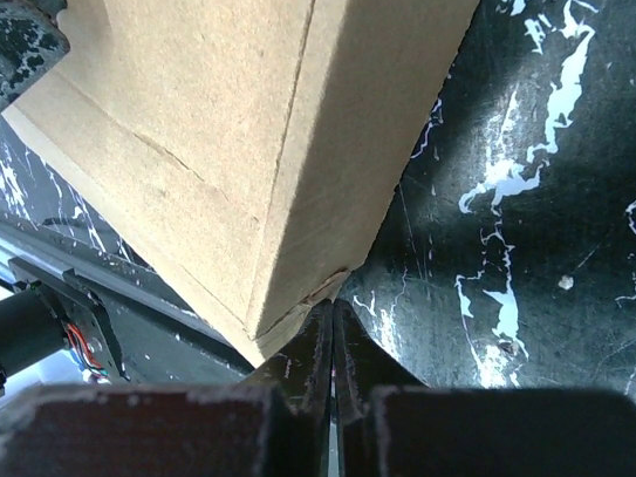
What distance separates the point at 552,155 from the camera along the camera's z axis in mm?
102

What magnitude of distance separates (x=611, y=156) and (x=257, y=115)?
74mm

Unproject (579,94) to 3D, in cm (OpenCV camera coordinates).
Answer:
(5.5, -3.0, 9.4)

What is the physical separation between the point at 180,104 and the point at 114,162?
4.8 cm

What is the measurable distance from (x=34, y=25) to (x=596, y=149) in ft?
0.40

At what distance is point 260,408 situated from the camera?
3.4 centimetres

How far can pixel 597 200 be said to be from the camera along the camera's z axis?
0.326 feet

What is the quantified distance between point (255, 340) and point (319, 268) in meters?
0.03

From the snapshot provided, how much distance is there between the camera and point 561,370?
0.12m

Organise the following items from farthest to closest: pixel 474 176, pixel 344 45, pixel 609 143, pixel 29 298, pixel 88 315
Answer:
pixel 29 298
pixel 88 315
pixel 474 176
pixel 609 143
pixel 344 45

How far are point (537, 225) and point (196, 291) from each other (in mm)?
97

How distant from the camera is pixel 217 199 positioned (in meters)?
0.11

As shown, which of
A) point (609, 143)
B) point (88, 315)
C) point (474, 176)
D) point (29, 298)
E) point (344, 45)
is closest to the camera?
point (344, 45)

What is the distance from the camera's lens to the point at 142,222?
0.15m

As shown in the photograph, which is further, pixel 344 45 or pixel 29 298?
pixel 29 298

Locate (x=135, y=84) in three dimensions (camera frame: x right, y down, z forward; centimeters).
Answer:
(-4.4, -3.7, 11.2)

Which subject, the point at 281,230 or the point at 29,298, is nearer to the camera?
the point at 281,230

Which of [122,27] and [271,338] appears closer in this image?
[122,27]

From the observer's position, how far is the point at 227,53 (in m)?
0.09

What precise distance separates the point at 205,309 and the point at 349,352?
2.34 inches

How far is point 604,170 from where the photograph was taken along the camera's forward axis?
96mm

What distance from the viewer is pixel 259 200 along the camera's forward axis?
96 millimetres

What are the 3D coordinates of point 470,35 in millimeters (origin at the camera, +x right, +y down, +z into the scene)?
(35, -46, 105)
